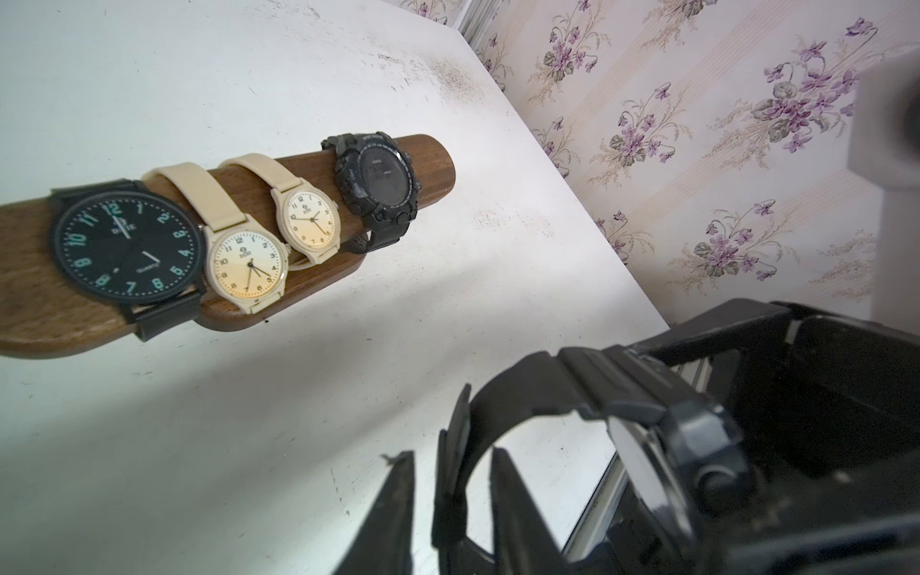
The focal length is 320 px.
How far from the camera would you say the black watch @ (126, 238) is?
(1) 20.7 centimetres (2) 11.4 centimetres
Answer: (2) 11.4 centimetres
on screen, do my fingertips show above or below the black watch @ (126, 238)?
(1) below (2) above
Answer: (1) below
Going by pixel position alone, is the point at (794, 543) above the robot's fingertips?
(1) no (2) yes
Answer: (1) no
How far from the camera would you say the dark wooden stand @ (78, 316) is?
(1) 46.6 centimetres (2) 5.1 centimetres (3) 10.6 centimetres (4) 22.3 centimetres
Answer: (3) 10.6 centimetres
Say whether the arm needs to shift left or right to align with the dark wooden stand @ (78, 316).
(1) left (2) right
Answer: (1) left
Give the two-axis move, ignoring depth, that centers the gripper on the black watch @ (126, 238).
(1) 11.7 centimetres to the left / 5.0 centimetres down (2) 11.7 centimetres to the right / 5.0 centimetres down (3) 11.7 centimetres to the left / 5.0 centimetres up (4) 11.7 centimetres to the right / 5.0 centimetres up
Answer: (3) 11.7 centimetres to the left / 5.0 centimetres up
